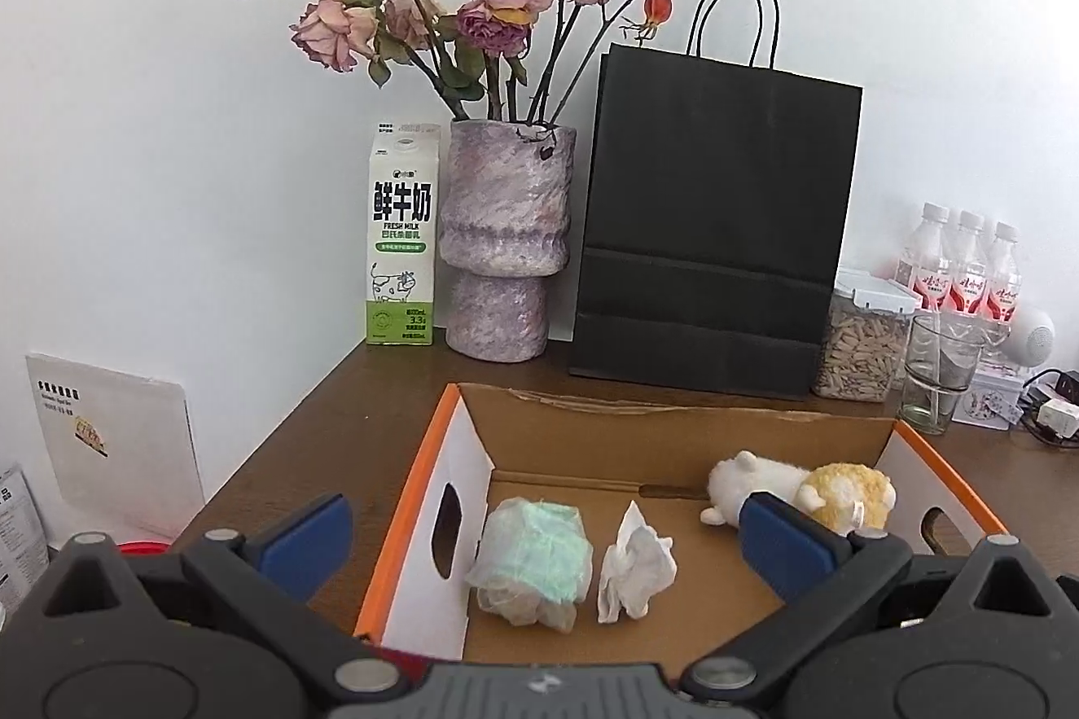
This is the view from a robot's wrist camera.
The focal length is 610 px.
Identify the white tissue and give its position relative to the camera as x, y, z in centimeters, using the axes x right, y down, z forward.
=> [4.4, 10.2, 27.2]
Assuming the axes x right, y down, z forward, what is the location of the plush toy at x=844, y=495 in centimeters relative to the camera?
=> [15.5, 7.7, 28.4]
